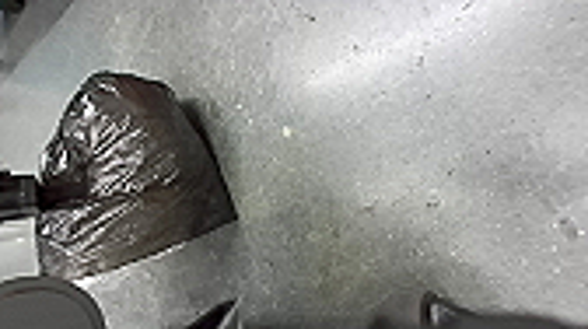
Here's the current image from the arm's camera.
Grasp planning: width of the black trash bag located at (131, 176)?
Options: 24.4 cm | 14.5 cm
24.4 cm

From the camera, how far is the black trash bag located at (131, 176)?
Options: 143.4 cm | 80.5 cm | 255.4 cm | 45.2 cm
45.2 cm

